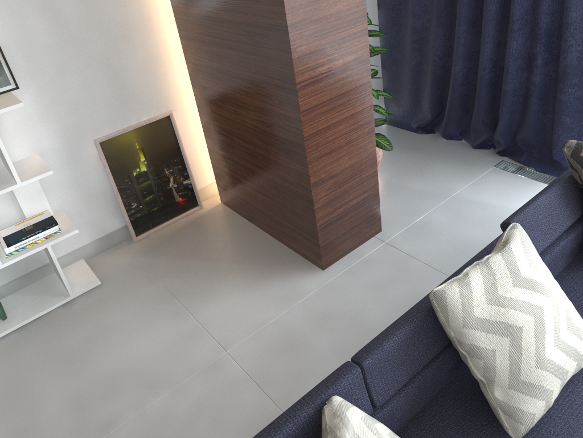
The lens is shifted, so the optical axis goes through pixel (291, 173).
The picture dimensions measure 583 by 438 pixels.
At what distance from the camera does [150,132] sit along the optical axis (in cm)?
306

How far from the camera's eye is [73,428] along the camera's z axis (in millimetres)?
2047

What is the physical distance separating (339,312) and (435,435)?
3.04ft

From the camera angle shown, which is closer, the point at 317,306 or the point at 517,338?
the point at 517,338

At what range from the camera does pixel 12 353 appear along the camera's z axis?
2467 mm

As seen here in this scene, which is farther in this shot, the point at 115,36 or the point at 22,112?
the point at 115,36

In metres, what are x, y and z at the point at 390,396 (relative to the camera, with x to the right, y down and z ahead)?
(0.29, 0.64, 1.45)

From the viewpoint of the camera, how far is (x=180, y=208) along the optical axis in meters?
3.30

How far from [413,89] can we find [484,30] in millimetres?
809

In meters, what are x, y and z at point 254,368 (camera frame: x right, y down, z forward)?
(-0.16, 0.84, 2.18)

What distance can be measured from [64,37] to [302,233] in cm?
161

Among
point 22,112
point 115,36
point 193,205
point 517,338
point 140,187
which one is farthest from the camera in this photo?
point 193,205

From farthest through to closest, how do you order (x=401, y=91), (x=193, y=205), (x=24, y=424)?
(x=401, y=91) > (x=193, y=205) > (x=24, y=424)

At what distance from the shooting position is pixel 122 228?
10.3ft

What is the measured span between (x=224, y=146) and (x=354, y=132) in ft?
2.90

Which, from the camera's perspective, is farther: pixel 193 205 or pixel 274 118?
pixel 193 205

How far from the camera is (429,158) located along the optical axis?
3526 mm

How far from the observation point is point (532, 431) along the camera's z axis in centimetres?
145

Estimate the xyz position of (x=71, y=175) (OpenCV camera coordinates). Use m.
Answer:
(-1.25, 0.01, 2.85)

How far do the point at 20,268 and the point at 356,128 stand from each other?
79.8 inches

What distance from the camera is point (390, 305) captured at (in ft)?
7.81

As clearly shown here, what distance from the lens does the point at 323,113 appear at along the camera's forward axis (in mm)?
2314

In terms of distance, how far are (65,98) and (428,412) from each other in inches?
90.7
